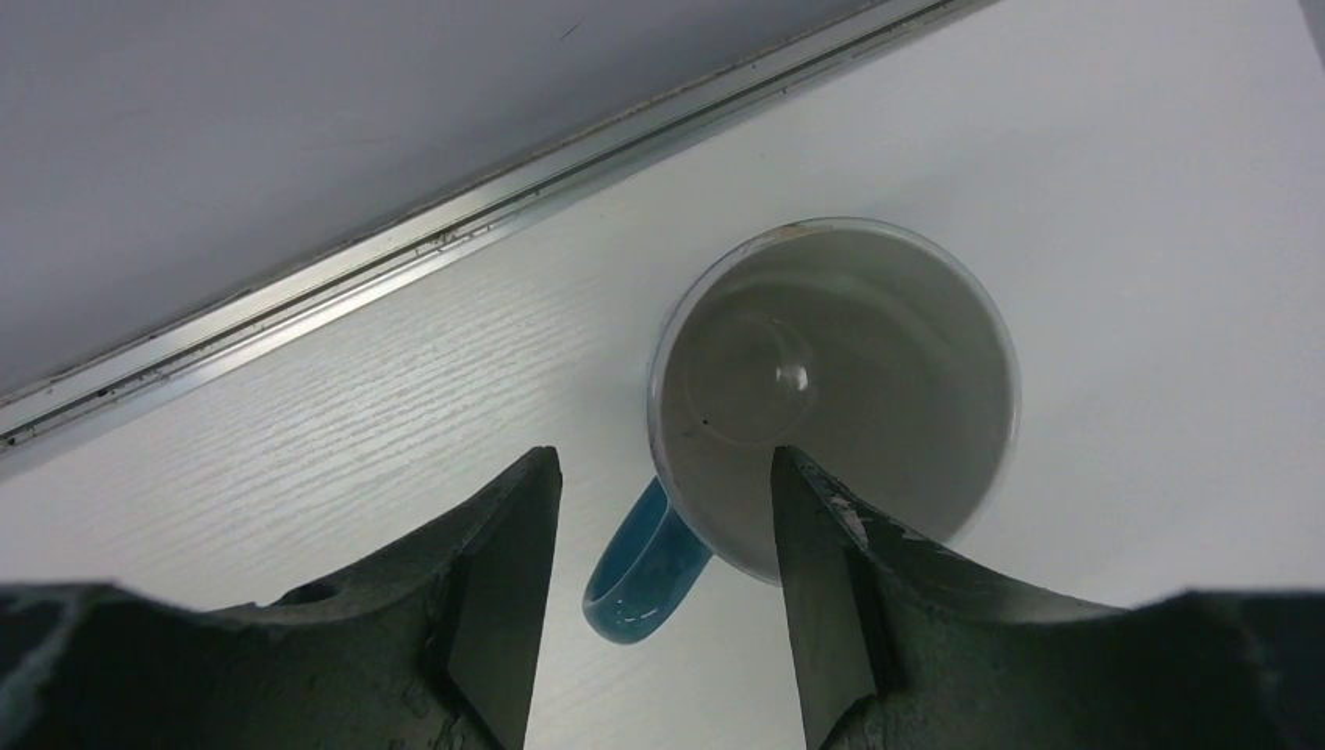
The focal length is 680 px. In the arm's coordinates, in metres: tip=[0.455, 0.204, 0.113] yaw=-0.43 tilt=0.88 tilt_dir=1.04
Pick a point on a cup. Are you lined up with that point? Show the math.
Cup: at (835, 352)
Going straight down, the gripper lands at: (637, 426)
Gap right in the image ≈ 0.056 m
Gap up in the image ≈ 0.025 m
Image right, in the arm's axes = (cos(yaw), sin(yaw)) = (cos(-0.43), sin(-0.43)) = (0.909, -0.417)
Image up, in the arm's axes = (-sin(yaw), cos(yaw)) = (0.417, 0.909)
Move = gap right × image right + gap up × image up = 0.056 × (0.909, -0.417) + 0.025 × (0.417, 0.909) = (0.061, -0.001) m
Target = tip + move = (0.455, 0.204) + (0.061, -0.001) = (0.516, 0.203) m
Length of the move = √(0.061² + (-0.001)²) = 0.061 m
Lined up (within 0.02 m)? 0.061 ≥ 0.02, so no
